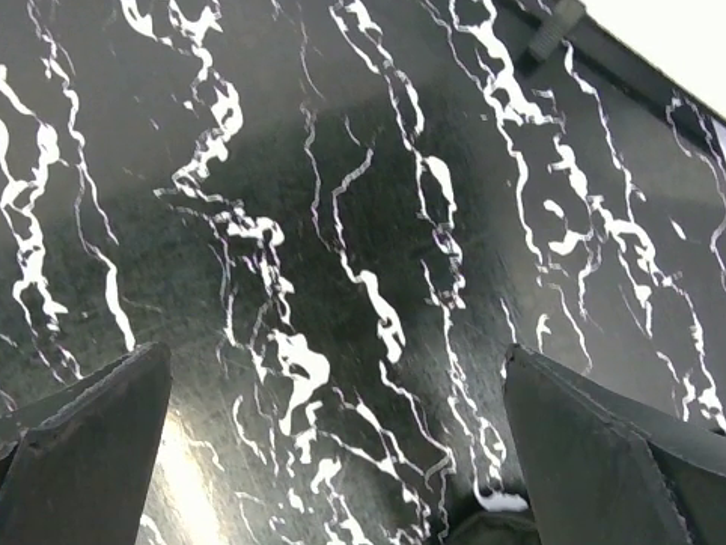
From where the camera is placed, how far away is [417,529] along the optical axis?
33.3 cm

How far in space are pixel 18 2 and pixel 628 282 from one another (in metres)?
0.38

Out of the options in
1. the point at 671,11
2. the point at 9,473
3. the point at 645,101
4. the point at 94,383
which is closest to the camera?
the point at 9,473

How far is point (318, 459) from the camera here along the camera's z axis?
1.092 ft

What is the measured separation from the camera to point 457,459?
33.2 centimetres

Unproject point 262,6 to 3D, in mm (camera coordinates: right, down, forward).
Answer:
(-56, -149, 330)

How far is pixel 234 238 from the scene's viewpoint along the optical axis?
33.2cm

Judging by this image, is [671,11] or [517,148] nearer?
[671,11]

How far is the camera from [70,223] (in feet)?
1.09

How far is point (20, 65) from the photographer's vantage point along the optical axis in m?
0.33

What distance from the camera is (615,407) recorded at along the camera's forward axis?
0.10 m

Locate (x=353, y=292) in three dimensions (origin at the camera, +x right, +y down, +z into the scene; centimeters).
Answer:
(-0.6, 1.2, 33.2)

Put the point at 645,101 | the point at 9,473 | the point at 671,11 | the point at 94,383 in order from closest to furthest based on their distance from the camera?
1. the point at 9,473
2. the point at 94,383
3. the point at 671,11
4. the point at 645,101

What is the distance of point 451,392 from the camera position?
0.33 m

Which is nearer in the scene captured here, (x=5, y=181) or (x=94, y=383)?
(x=94, y=383)

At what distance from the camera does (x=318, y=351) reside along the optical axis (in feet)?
1.09

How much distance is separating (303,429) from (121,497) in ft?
0.73

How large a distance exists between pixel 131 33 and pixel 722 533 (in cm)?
35.6

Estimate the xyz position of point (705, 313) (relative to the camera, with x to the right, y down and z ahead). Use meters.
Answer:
(0.189, 0.023, 0.330)

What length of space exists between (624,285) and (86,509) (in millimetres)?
303

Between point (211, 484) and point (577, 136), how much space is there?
28.4cm

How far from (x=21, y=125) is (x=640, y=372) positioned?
0.38 meters

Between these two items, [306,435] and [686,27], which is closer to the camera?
[686,27]
